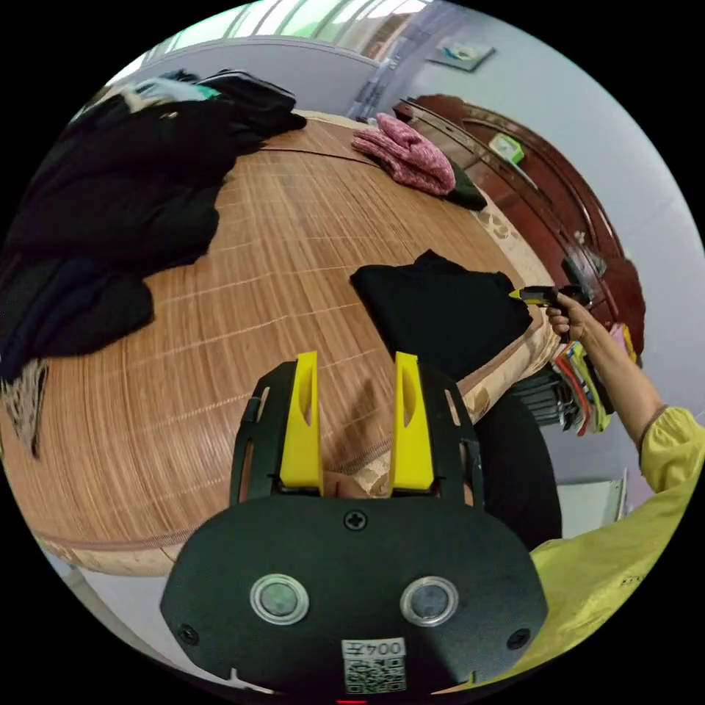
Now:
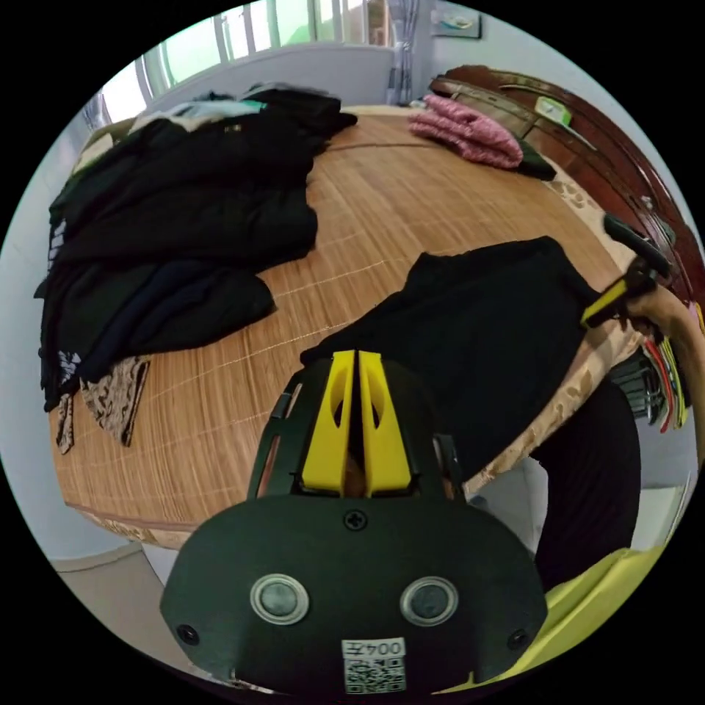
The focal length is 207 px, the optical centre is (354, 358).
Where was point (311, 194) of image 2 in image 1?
[223, 194]
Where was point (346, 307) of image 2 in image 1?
[221, 320]
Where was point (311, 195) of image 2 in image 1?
[223, 196]
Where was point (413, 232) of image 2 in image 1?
[311, 246]
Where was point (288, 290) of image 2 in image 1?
[170, 299]
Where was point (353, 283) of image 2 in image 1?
[234, 296]
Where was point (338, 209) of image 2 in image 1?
[242, 214]
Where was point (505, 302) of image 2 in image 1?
[393, 324]
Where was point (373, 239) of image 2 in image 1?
[267, 249]
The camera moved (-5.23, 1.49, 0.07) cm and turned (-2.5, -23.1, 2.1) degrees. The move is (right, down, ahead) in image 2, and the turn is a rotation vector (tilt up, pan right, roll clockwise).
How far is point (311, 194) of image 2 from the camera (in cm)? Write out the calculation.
Same point in image 1: (223, 194)
Lens distortion: too large to triangulate
Depth by eye ≈ 34.6 cm
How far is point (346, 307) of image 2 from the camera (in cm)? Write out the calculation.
Same point in image 1: (221, 320)
Lens distortion: too large to triangulate
Depth by eye ≈ 25.9 cm
